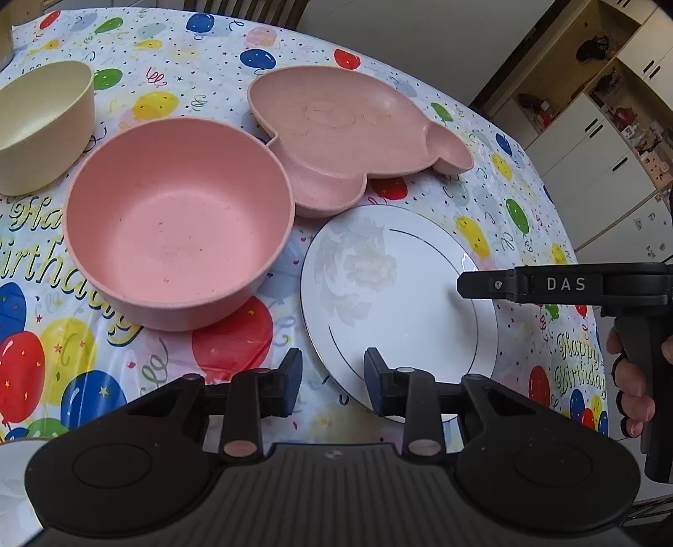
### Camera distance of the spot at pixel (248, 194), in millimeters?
approximately 174mm

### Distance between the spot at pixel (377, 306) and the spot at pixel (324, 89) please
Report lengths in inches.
approximately 8.9in

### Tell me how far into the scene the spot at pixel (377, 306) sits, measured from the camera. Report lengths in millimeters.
approximately 202mm

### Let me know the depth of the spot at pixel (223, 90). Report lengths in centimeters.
approximately 24.4cm

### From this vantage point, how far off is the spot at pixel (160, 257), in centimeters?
approximately 16.0cm

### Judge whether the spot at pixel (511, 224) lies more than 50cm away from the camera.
no

